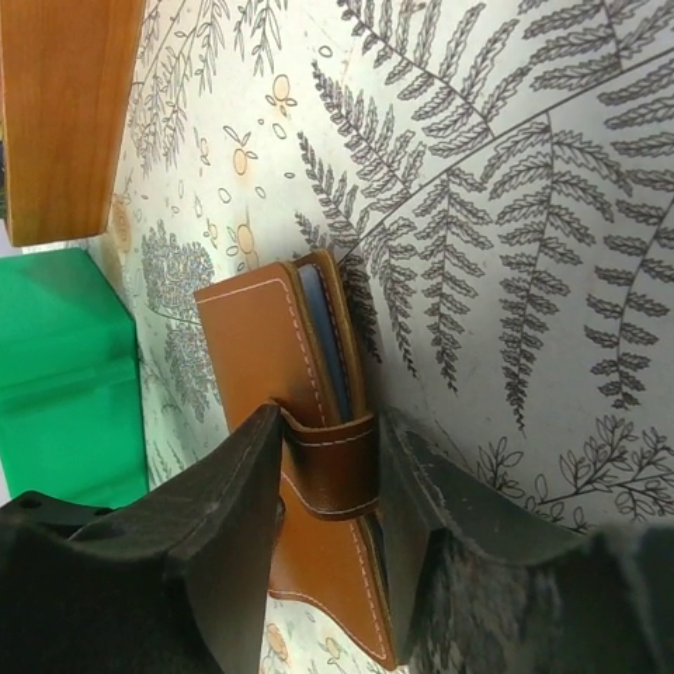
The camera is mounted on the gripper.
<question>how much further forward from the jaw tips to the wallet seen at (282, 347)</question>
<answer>16 millimetres</answer>
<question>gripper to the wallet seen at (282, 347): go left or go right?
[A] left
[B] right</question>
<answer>[A]</answer>
